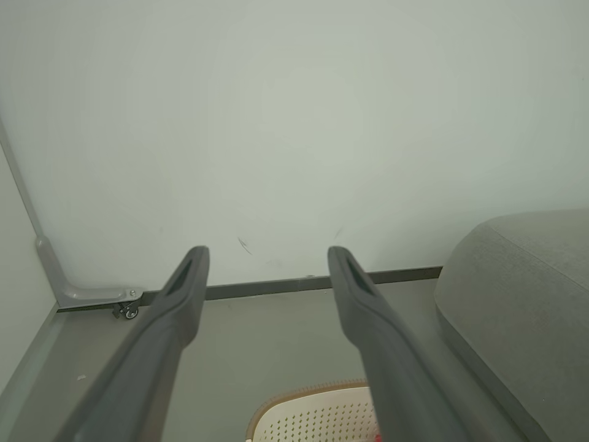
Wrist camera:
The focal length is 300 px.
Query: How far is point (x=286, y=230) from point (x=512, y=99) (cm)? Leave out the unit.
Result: 69.5
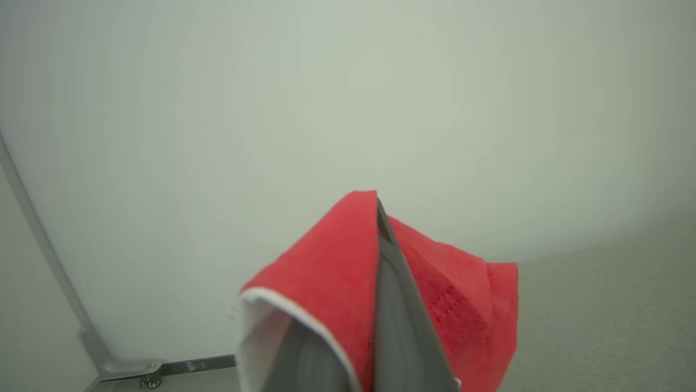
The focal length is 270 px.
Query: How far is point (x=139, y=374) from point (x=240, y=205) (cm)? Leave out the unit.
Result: 72.8
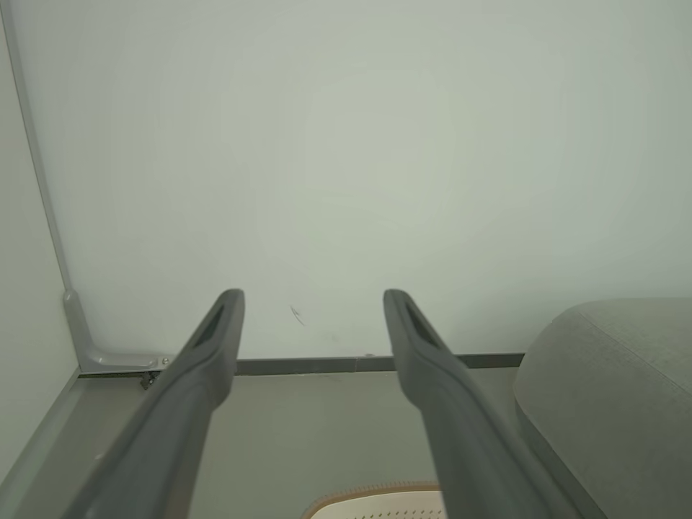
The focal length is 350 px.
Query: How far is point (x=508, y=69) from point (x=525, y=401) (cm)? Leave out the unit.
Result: 68.2
